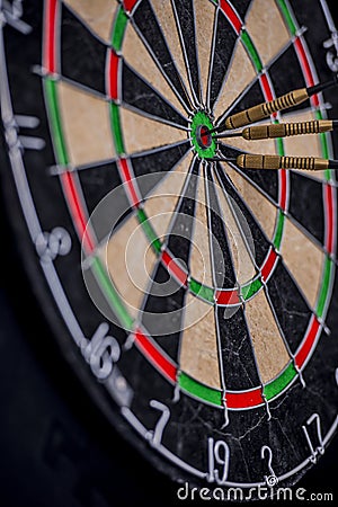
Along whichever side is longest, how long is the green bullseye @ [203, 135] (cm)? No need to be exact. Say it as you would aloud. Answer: Three centimetres.
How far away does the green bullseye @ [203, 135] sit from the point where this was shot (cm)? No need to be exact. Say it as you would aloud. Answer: Ninety centimetres.
